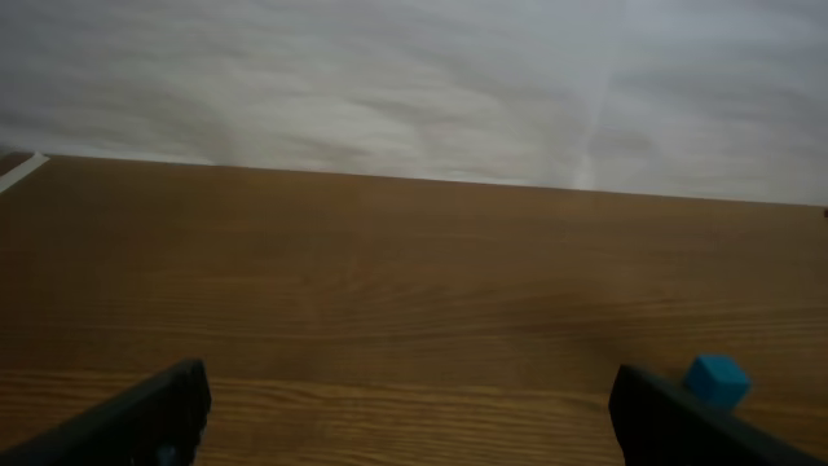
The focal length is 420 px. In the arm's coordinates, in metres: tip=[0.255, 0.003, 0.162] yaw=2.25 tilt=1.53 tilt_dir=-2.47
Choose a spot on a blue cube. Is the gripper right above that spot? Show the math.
Blue cube: at (717, 381)
Spot straight below the gripper: below the picture
Offset right in the picture ≈ 0.225 m
Offset up in the picture ≈ 0.156 m
Picture right, in the arm's axes = (cos(yaw), sin(yaw)) = (cos(2.25), sin(2.25)) = (-0.628, 0.778)
Picture up, in the arm's axes = (-sin(yaw), cos(yaw)) = (-0.778, -0.628)
Move = offset right · picture right + offset up · picture up = 0.225 · (-0.628, 0.778) + 0.156 · (-0.778, -0.628) = (-0.263, 0.077) m
Goal = tip + move = (0.255, 0.003) + (-0.263, 0.077) = (-0.008, 0.080) m
Distance to move = √((-0.263)² + 0.077²) = 0.274 m
Lined up (within 0.02 m)? 0.274 ≥ 0.02, so no
